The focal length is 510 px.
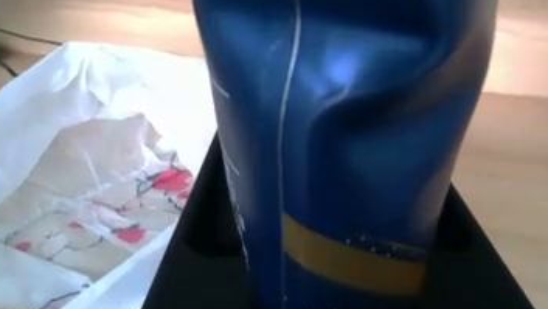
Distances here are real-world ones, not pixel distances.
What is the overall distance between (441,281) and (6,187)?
47.2 cm

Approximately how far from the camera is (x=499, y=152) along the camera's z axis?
47.8 cm

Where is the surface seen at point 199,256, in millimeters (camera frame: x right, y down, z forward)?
(-11, 16, 79)

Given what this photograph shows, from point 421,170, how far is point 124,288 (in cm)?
31.4

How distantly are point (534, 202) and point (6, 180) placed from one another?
0.458 metres

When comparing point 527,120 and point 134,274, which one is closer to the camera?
point 134,274

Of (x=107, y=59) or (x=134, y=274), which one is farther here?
(x=107, y=59)

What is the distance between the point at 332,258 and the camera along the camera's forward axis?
6.1 centimetres

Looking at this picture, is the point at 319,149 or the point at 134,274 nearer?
the point at 319,149

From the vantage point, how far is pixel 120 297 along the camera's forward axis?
1.095ft

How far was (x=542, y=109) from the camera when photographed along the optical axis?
52.5 cm

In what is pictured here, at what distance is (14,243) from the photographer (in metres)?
0.432

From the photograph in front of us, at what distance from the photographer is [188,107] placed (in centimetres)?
50.3

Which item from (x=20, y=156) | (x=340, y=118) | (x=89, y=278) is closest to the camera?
(x=340, y=118)

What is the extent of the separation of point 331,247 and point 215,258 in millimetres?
25

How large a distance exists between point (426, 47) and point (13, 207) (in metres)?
0.490

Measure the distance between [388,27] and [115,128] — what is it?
516 mm

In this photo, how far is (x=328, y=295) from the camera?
64 millimetres

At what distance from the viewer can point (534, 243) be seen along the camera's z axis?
38.8 cm

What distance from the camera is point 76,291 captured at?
1.251 ft

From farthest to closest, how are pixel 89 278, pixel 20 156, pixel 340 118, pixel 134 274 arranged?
pixel 20 156
pixel 89 278
pixel 134 274
pixel 340 118

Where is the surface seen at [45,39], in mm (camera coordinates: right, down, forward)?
(-346, -173, 762)

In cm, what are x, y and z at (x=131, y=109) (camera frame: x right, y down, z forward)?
(-14.8, -4.6, 52.4)
